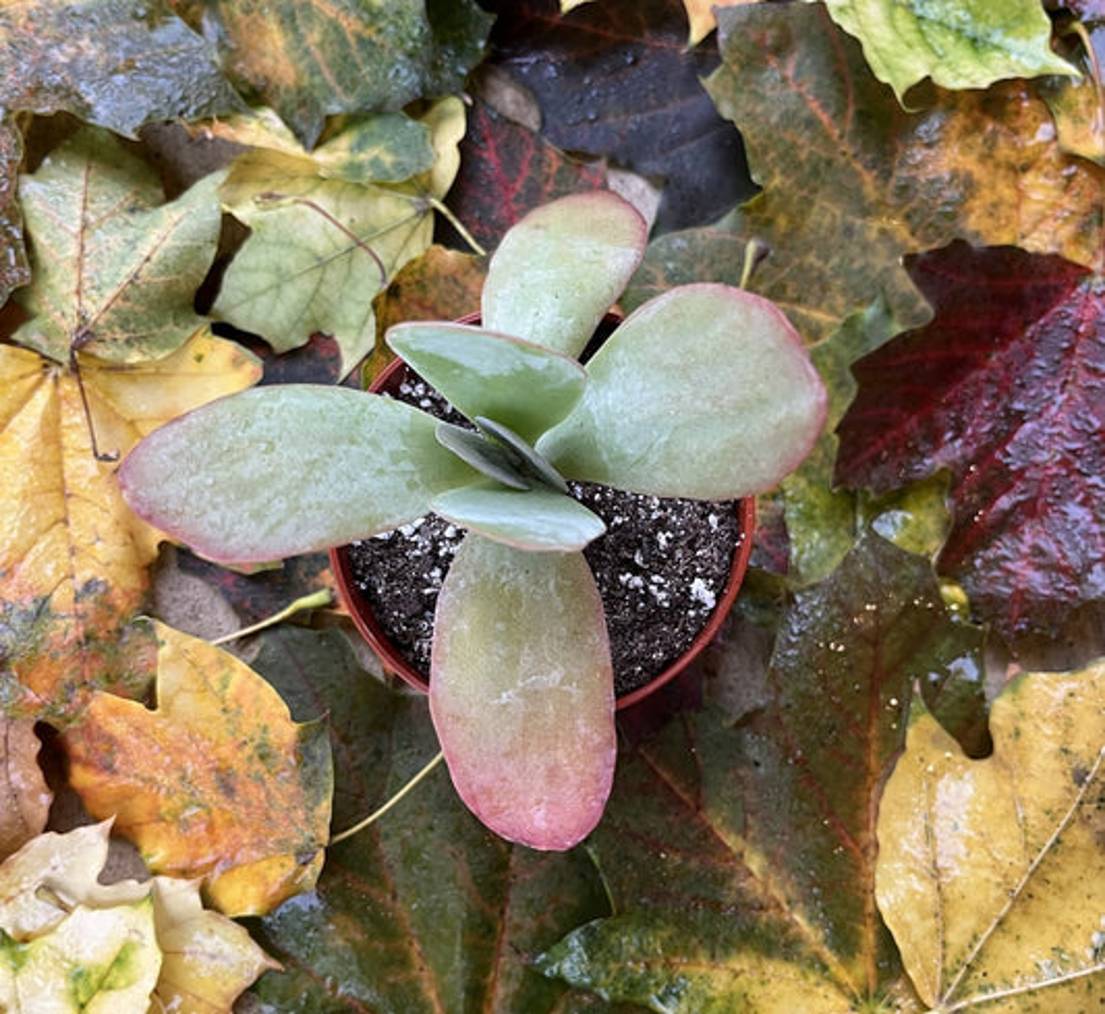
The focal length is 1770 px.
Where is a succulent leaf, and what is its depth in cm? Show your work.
Pixel: (289, 471)
Endpoints: (123, 488), (459, 459)
Size in pixels = √((459 - 123)² + (488 - 459)²) = 337 px
Physical size ≈ 6.9 cm
Depth = focal length · physical size / size in pixels = 1770 · 6.9 / 337 = 36.2 cm
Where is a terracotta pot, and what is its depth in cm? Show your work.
Pixel: (417, 677)
Endpoints: (334, 569), (728, 606)
Size in pixels = √((728 - 334)² + (606 - 569)²) = 396 px
Physical size ≈ 9.6 cm
Depth = focal length · physical size / size in pixels = 1770 · 9.6 / 396 = 42.9 cm
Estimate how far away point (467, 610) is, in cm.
37.4
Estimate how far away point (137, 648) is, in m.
0.482
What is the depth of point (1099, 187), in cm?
45.6
